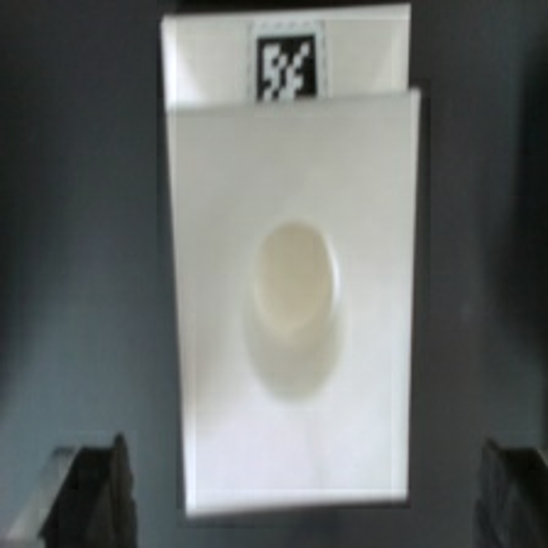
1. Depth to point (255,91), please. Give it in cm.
Close to 13.0 centimeters.
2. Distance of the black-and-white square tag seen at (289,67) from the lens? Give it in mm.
It's 129 millimeters away.
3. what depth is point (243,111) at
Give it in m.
Roughly 0.084 meters.
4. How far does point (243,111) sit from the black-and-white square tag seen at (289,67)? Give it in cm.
Estimated: 5.0 centimeters.
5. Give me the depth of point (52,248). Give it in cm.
Approximately 15.2 centimeters.
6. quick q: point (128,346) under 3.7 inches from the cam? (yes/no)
No.
